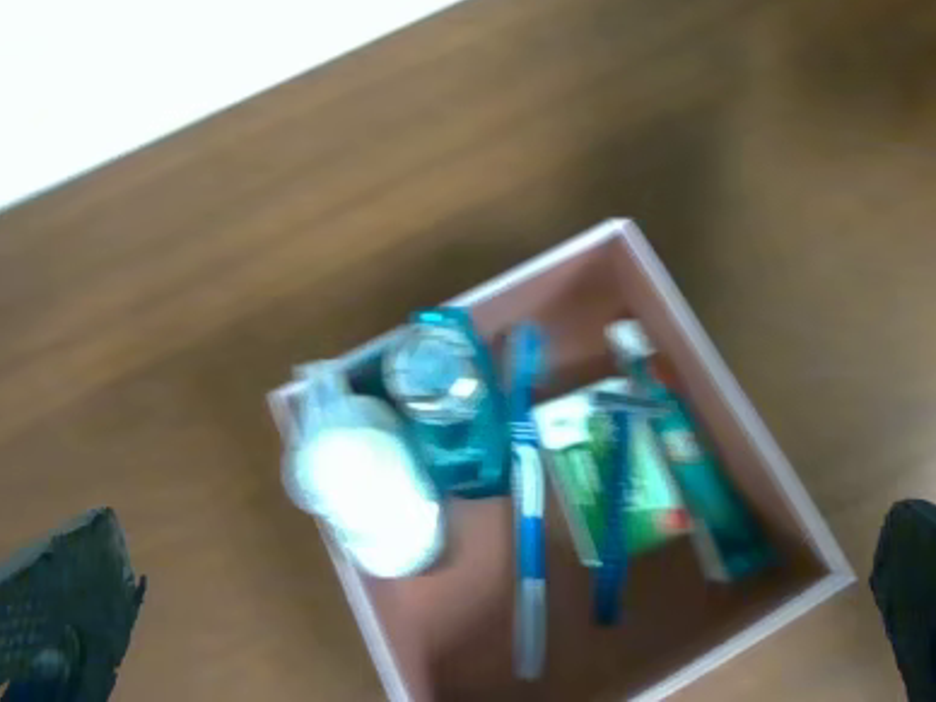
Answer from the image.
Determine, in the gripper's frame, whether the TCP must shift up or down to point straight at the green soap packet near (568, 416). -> down
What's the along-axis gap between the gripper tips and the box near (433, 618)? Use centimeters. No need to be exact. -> 22 cm
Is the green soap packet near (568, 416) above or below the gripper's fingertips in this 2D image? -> above
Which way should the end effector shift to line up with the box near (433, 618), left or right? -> left
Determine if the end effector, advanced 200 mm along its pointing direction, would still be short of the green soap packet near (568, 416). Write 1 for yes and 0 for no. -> 1
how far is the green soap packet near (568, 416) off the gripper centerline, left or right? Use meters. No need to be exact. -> 0.03 m right
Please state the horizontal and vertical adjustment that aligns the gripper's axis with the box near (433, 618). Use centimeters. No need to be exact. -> 4 cm left / 28 cm down
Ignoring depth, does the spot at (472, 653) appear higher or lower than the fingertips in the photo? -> lower
